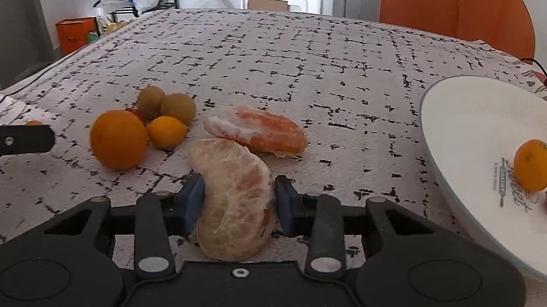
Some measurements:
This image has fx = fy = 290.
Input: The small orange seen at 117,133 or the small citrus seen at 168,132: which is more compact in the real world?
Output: the small citrus
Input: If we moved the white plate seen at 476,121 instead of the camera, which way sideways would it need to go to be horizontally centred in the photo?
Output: left
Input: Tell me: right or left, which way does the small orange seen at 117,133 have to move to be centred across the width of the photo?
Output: right
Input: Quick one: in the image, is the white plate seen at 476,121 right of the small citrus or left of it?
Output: right
